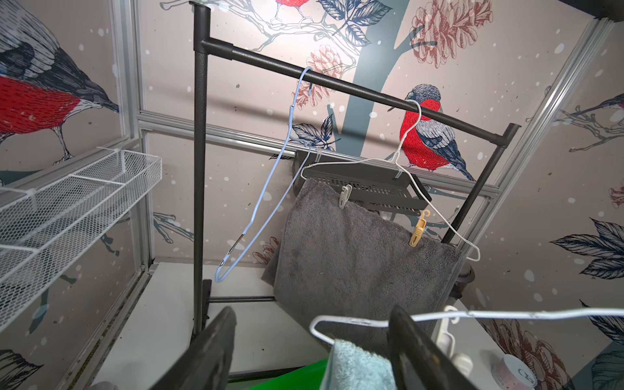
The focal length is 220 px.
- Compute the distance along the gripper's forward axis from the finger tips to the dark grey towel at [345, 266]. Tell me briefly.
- 12.9 inches ahead.
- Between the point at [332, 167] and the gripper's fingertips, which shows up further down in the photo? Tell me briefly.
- The gripper's fingertips are further down in the photo.
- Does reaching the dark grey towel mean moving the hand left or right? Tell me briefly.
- Pretty sure it's right.
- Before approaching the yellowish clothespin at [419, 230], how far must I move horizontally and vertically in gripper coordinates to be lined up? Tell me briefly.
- The gripper should go 7.9 inches right and 6.2 inches down.
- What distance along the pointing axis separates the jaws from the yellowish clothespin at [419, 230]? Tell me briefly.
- I'd say 10.6 inches.
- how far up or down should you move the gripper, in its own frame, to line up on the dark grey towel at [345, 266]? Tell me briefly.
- Shift 11.7 inches down.
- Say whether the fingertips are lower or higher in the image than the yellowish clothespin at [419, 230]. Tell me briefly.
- In the image, the fingertips appear lower than the yellowish clothespin at [419, 230].
